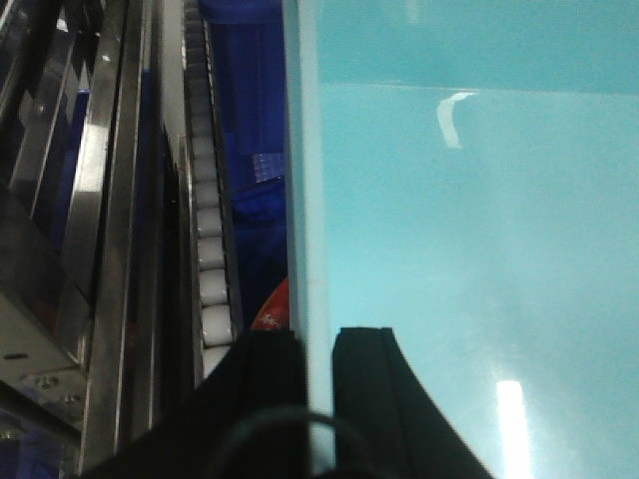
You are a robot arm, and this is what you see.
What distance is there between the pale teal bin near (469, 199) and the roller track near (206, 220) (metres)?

0.300 metres

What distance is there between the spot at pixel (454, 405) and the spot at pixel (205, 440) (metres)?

0.153 metres

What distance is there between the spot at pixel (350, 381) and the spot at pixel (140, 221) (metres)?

0.376 metres

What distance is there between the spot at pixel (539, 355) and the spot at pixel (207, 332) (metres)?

0.266 metres

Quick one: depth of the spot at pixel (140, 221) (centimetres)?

43.0 centimetres

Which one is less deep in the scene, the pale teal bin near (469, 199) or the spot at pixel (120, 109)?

the pale teal bin near (469, 199)

